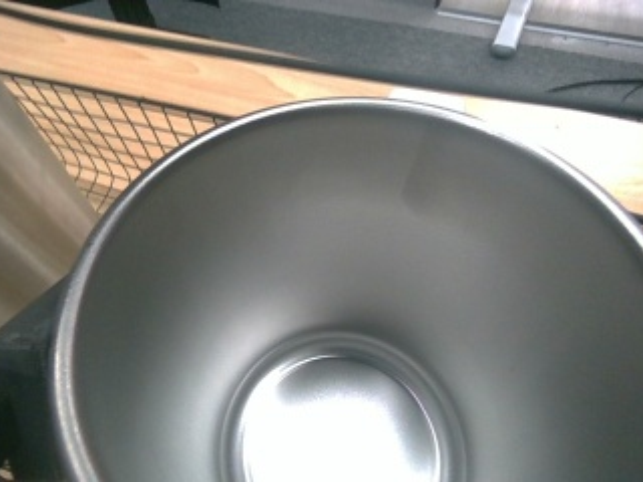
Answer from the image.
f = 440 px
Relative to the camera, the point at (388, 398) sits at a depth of 12.0 centimeters.
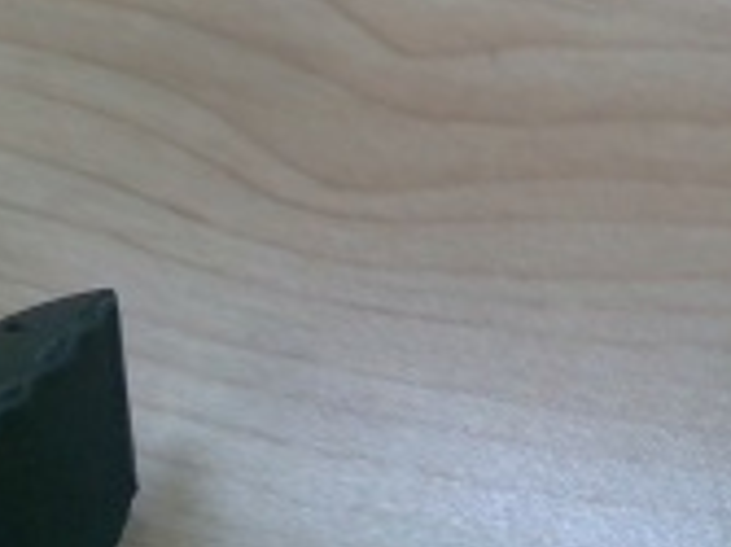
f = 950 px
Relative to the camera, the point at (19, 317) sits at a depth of 8.7 centimeters.
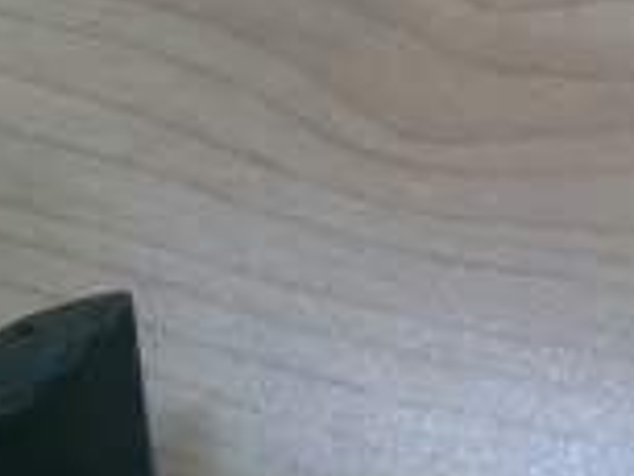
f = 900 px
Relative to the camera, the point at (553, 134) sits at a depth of 11.8 centimeters.
